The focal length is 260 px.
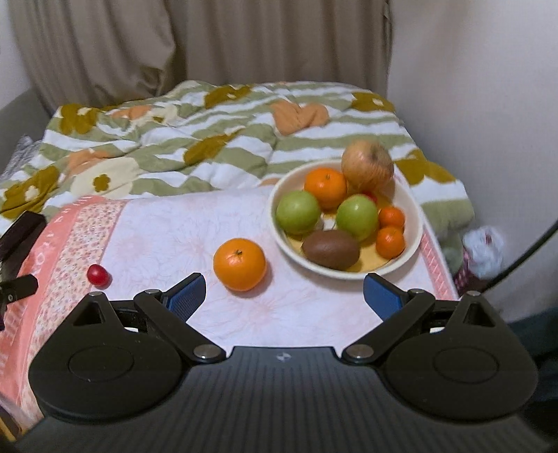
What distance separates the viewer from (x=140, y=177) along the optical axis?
0.72 meters

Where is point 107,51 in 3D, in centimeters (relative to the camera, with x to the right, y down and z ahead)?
(-92.1, -85.7, 93.0)

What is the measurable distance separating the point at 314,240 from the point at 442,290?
0.547 ft

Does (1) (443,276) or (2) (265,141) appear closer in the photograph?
(1) (443,276)

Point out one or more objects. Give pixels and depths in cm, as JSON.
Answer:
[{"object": "cream bowl", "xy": [275, 223], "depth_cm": 31.1}, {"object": "loose orange", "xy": [239, 263], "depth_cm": 26.1}]

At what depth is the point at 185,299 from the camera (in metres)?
0.11

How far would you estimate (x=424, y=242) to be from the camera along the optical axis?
307mm

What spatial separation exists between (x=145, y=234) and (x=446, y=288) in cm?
40.7

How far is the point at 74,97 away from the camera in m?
1.08

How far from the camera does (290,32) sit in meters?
1.10

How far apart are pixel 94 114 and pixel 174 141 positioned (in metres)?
0.49

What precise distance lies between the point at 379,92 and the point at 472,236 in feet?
3.13

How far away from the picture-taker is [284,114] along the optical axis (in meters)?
0.87

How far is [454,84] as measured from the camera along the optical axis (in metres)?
0.67

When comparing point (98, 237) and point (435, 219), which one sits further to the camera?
point (435, 219)

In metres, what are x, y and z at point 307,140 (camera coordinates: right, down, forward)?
(0.082, -0.241, 0.830)

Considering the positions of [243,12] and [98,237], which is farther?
[243,12]

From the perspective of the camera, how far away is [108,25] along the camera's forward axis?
828 mm
